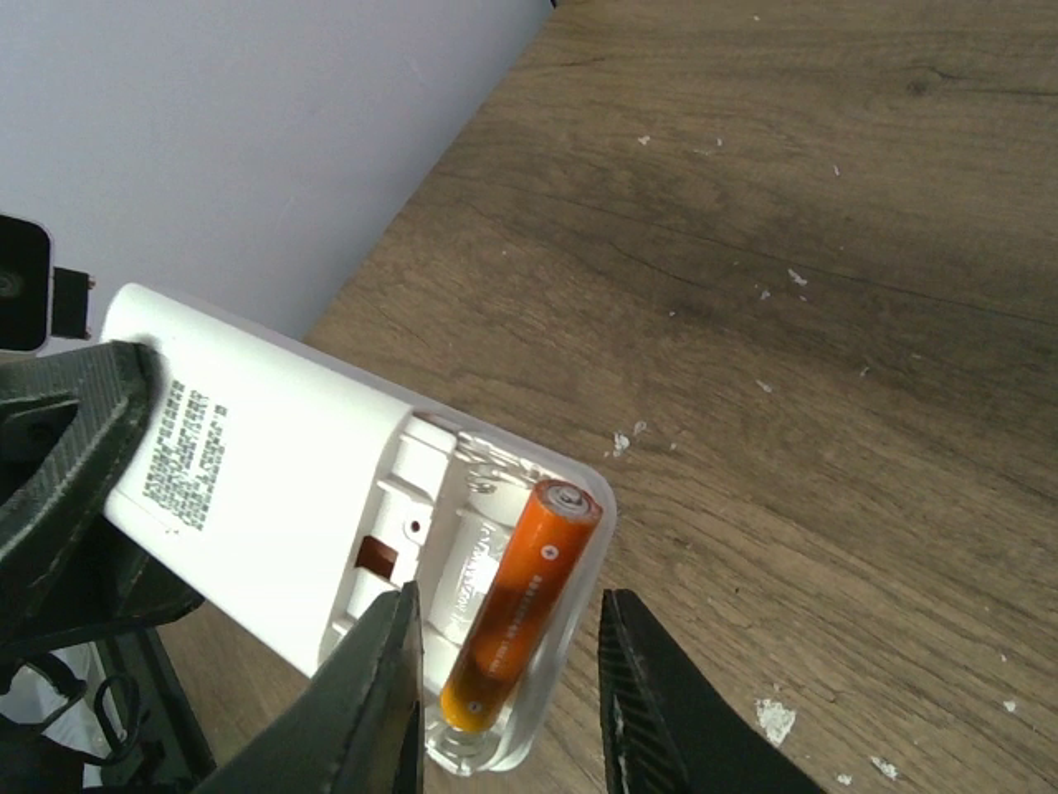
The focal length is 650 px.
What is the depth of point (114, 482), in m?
0.138
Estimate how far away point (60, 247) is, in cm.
49.9
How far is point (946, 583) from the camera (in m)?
0.271
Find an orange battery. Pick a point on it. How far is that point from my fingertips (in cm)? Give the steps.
Where the fingertips would meet: at (536, 630), depth ≈ 9.5 cm
Orange battery: at (559, 516), depth ≈ 9.1 cm
Forward = object depth - fingertip depth = 9.1 - 9.5 = -0.4 cm
Right of the fingertips ≈ 0.3 cm
Down from the fingertips ≈ -1.8 cm
Distance = √(forward² + right² + down²) = √((-0.4)² + 0.3² + (-1.8)²) = 1.9 cm
